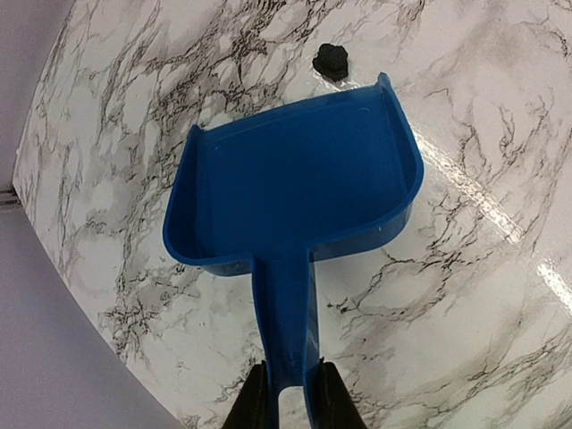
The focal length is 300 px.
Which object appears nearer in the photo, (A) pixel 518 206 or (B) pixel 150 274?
(A) pixel 518 206

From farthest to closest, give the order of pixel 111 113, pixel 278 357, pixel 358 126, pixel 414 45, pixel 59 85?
pixel 59 85 > pixel 111 113 > pixel 414 45 > pixel 358 126 > pixel 278 357

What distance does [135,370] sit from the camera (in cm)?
29.0

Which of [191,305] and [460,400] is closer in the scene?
[460,400]

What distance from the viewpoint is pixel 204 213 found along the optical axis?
0.136m

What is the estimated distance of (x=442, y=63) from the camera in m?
0.152

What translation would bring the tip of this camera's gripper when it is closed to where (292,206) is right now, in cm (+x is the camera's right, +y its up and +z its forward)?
(0.0, 5.9, 3.6)

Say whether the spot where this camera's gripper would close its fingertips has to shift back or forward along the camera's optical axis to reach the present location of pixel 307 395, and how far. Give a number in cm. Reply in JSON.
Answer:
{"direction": "back", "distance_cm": 2.2}

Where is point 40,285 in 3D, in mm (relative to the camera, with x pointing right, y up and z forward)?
(-378, -98, 339)

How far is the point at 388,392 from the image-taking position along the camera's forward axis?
19.2 cm

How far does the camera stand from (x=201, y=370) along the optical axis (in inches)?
9.83

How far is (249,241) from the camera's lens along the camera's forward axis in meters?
0.128

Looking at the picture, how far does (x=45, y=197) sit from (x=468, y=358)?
1.615ft

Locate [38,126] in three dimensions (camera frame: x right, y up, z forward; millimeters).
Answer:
(-353, 131, 304)

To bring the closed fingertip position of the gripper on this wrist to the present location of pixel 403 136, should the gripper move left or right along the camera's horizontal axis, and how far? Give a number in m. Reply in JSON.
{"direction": "right", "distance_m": 0.048}

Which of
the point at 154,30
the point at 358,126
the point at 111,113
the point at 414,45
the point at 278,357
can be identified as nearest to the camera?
the point at 278,357

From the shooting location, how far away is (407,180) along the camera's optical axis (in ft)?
0.392

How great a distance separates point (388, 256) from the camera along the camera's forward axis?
0.591ft

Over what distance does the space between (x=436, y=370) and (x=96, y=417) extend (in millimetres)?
369

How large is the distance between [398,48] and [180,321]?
0.272m

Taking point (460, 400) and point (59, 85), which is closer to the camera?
point (460, 400)

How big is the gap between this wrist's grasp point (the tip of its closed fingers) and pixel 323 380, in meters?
0.019

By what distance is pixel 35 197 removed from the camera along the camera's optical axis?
0.324 meters

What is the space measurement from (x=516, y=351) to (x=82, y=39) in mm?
519

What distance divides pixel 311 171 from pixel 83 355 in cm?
39.1

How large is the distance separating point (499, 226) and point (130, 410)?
41.9cm

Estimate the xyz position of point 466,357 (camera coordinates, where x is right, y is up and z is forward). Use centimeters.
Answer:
(12.1, -9.4, 16.9)
